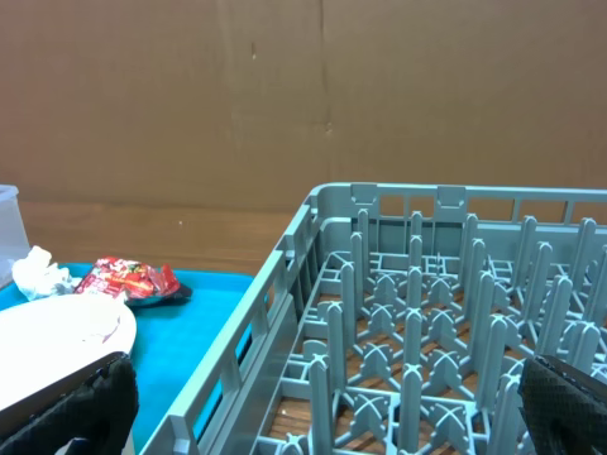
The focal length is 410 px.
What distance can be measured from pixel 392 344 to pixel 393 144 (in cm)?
32.3

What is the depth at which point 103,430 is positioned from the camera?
85mm

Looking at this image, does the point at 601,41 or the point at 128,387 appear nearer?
the point at 128,387

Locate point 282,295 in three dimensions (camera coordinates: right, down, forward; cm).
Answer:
(-1.6, 5.4, 33.3)

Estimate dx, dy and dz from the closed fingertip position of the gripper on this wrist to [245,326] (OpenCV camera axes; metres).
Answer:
(-0.042, 0.028, 0.168)

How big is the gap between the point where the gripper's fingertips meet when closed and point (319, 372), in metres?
0.160

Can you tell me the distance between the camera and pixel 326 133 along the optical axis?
1.982ft

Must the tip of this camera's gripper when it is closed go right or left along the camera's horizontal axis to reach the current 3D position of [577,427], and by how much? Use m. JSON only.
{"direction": "right", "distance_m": 0.045}

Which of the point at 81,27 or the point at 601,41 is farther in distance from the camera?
the point at 81,27

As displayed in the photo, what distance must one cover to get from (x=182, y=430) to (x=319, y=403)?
0.089 m

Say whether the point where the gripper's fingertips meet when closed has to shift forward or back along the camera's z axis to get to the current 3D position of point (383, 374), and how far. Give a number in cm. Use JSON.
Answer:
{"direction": "forward", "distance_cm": 22.1}

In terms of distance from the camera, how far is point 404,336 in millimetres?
329

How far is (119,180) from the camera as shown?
74.0 centimetres

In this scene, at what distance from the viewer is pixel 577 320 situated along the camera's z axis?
1.144ft

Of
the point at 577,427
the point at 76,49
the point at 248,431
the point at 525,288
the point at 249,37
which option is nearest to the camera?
the point at 577,427

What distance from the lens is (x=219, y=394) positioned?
258 mm

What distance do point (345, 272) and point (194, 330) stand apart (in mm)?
163

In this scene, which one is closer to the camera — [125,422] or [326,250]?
[125,422]

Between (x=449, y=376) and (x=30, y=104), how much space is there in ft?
2.576

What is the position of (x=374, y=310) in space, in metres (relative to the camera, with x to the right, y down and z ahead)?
(0.069, 0.079, 0.389)

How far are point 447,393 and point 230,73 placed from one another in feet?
1.675

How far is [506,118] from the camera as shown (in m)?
0.528

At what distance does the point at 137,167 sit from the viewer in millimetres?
720

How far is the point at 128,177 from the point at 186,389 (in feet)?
1.983

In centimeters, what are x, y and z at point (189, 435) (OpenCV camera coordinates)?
(-5.3, 9.8, 19.6)

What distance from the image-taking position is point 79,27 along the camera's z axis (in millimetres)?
642

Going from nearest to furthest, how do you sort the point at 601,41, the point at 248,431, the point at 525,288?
the point at 248,431, the point at 525,288, the point at 601,41
